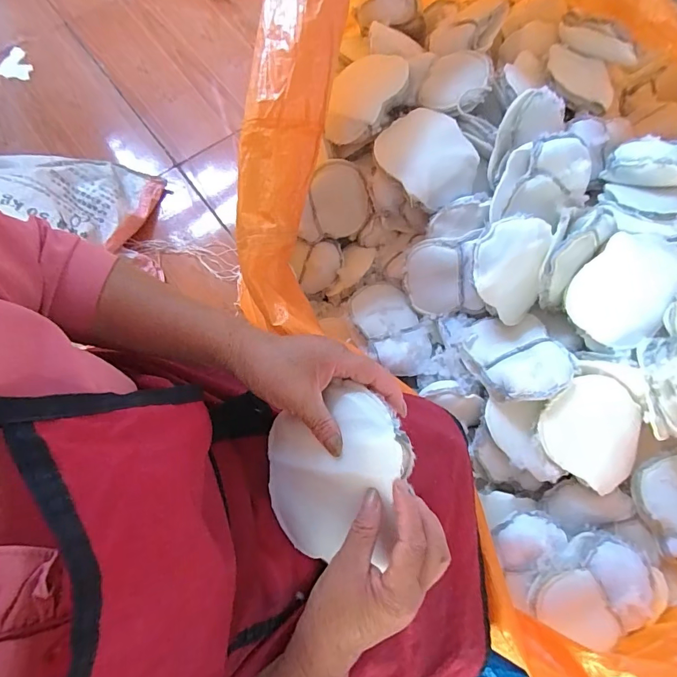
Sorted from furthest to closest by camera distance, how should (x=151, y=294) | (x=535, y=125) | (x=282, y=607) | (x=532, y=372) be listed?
(x=535, y=125) → (x=532, y=372) → (x=282, y=607) → (x=151, y=294)

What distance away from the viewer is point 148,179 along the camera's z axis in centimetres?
97.4

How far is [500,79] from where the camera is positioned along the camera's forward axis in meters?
0.712

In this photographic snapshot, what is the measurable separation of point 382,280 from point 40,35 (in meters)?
1.092

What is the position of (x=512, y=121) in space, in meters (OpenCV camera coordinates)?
(0.276, -0.343, 0.653)

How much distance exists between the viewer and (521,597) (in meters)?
0.578

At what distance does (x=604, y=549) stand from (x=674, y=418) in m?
0.207

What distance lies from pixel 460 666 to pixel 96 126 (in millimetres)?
1302

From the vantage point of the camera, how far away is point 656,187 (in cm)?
72.1

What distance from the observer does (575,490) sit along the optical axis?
0.651 m

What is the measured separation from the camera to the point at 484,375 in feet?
2.096

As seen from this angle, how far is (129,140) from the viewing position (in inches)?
40.85

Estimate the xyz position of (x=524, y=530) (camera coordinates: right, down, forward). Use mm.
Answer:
(271, 280, 603)

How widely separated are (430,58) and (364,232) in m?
0.322

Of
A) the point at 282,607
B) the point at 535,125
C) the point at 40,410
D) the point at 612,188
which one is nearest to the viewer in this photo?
the point at 40,410

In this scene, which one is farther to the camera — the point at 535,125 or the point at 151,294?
the point at 535,125

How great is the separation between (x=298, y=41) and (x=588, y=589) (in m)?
0.846

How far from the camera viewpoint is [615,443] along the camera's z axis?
600 mm

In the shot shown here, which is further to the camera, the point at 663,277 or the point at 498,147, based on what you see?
the point at 498,147

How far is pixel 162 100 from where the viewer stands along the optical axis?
41.92 inches

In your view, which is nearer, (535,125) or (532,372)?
(532,372)

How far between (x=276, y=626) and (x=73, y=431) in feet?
0.978

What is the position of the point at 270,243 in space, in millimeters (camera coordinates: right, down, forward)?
(-99, -137, 597)
